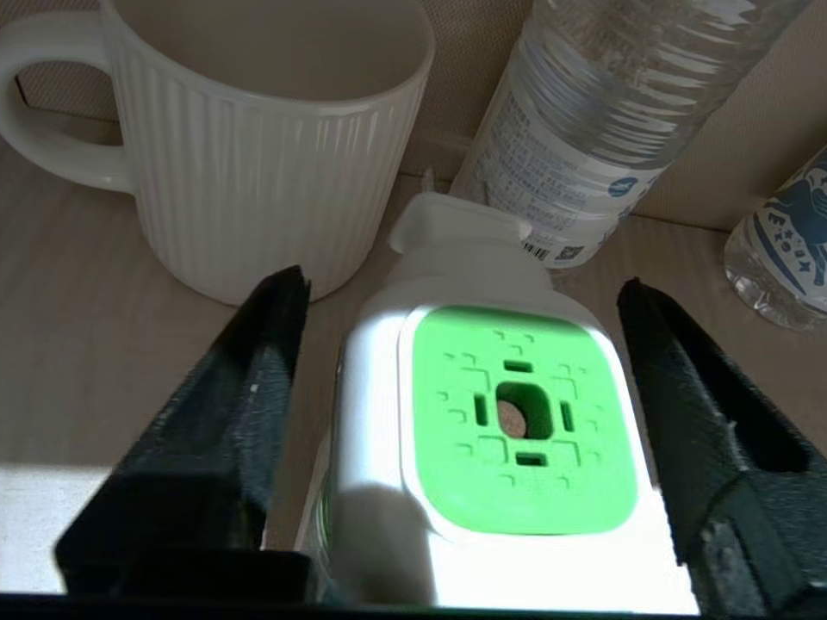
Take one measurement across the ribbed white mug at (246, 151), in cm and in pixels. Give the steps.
Real size ~ 12.8 cm
Opposite edges: (19, 151), (401, 151)
Size in pixels = 401 - 19 = 382 px
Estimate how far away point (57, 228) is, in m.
0.208
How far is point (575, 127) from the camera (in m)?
0.178
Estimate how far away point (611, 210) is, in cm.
20.4
